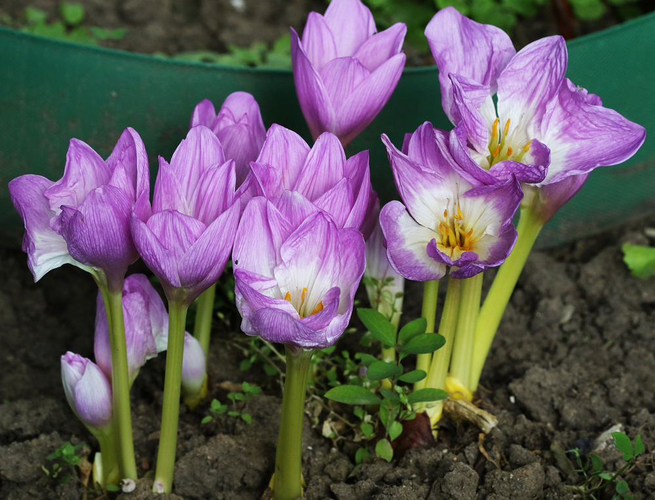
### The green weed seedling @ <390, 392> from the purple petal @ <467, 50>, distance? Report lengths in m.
0.126

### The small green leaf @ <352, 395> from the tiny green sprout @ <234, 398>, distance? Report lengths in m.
0.065

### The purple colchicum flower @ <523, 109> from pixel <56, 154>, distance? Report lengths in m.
0.236

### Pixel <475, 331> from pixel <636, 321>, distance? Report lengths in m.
0.107

